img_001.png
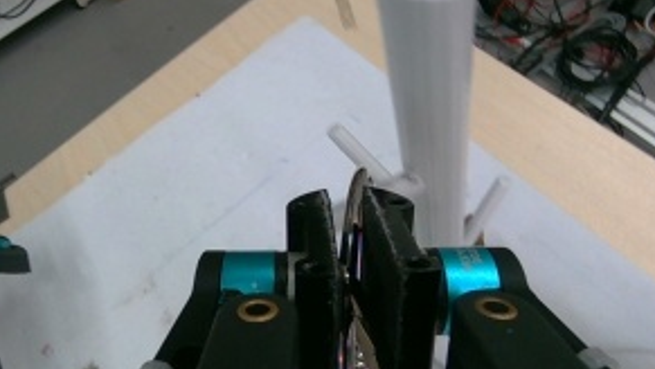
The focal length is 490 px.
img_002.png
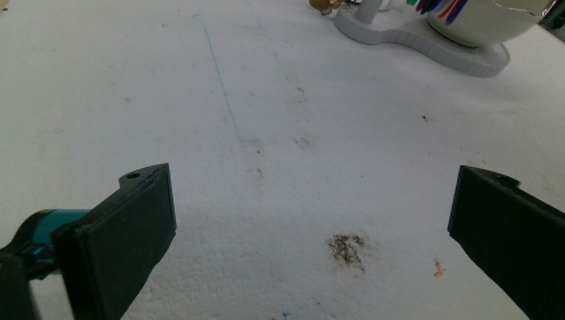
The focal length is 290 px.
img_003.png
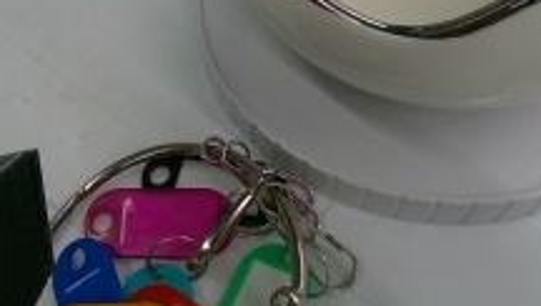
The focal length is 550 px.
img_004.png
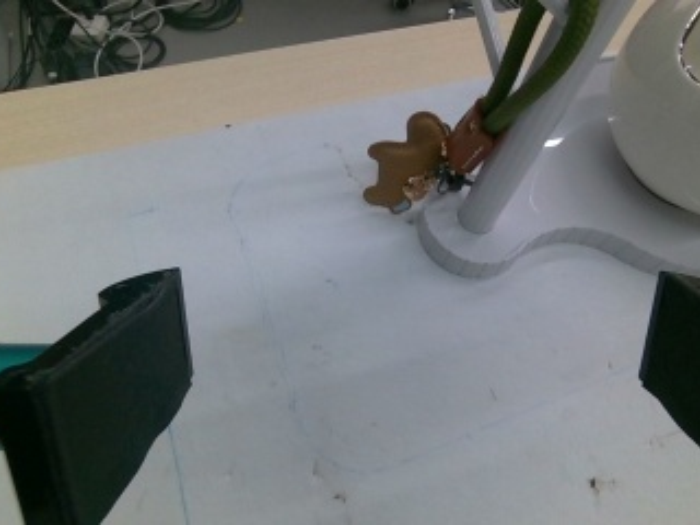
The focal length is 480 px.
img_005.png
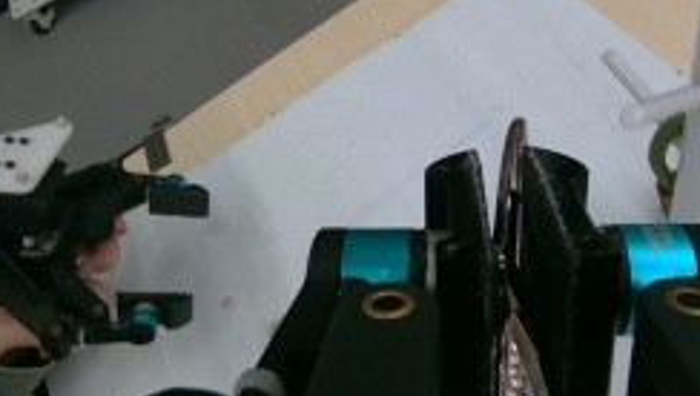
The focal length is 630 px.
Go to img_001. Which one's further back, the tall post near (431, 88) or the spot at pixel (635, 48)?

Of the pair the tall post near (431, 88) and the spot at pixel (635, 48), the one farther out is the spot at pixel (635, 48).

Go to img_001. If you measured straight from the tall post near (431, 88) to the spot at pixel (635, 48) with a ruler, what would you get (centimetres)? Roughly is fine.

A string stretched from the tall post near (431, 88) to the spot at pixel (635, 48) would measure 121 centimetres.

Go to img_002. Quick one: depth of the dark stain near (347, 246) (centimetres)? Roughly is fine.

Seen from the camera, the dark stain near (347, 246) lies at a depth of 16 centimetres.

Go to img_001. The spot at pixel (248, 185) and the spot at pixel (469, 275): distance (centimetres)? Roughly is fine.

Between the spot at pixel (248, 185) and the spot at pixel (469, 275), the distance is 33 centimetres.

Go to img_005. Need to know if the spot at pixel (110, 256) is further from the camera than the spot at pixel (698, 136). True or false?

true

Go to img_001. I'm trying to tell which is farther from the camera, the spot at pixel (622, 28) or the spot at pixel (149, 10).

Depth comparison of the spot at pixel (622, 28) and the spot at pixel (149, 10): the farther is the spot at pixel (149, 10).

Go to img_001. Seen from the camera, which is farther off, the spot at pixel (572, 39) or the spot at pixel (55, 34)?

Of the spot at pixel (572, 39) and the spot at pixel (55, 34), the camera is farther from the spot at pixel (55, 34).

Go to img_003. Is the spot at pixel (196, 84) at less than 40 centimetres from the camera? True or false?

true

